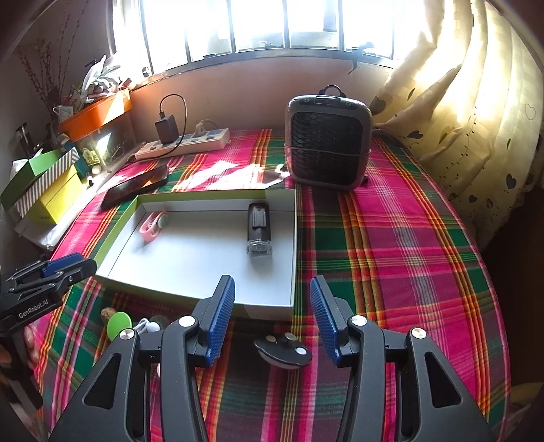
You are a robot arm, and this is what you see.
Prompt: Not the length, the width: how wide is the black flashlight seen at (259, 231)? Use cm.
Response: Something like 2.5 centimeters.

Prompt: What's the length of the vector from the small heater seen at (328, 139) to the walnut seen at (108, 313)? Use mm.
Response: Around 324 millimeters, point to point.

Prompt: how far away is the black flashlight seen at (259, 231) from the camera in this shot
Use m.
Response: 0.221 meters, roughly.

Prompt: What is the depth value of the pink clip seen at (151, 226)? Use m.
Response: Estimated at 0.248 meters.

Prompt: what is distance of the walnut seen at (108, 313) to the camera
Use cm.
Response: That's 15.2 centimeters.

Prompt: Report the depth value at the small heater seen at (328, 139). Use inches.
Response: Its depth is about 9.6 inches.

